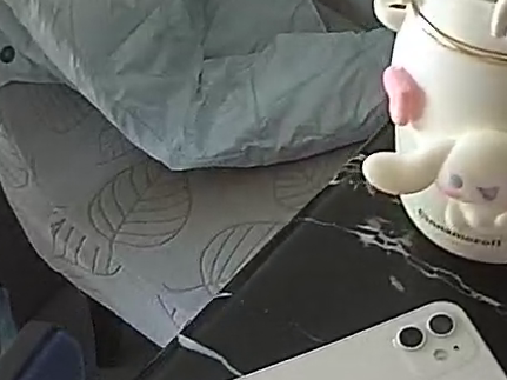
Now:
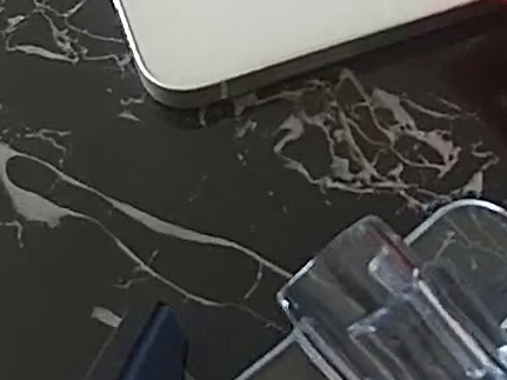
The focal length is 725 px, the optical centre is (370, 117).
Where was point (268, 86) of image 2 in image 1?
out of view
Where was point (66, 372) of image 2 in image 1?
out of view
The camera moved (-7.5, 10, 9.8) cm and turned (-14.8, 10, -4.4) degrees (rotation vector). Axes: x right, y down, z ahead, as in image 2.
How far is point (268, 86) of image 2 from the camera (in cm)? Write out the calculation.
Match in image 1: out of view, so can't triangulate
Depth by eye ~ 15.9 cm
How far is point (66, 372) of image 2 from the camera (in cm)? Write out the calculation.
Match in image 1: out of view, so can't triangulate
Depth by eye ~ 11.9 cm
